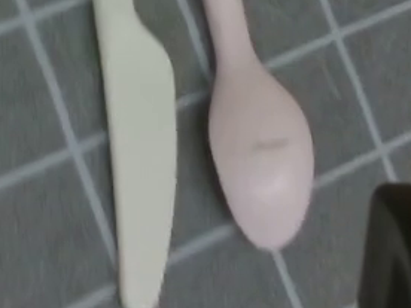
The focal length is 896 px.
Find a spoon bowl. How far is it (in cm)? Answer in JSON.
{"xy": [258, 161], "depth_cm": 26.5}
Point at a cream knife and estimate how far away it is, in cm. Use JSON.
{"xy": [113, 57], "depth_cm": 26.2}
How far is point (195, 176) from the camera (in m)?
0.27
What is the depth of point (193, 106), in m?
0.27
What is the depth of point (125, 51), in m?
0.26
